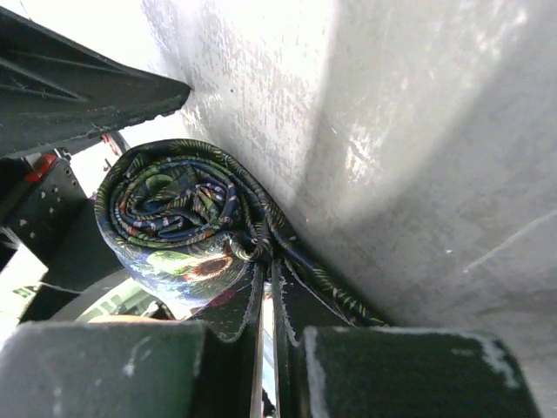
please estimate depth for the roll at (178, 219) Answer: 12.9 cm
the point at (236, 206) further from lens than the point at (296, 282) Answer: yes
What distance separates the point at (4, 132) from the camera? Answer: 10.9 cm
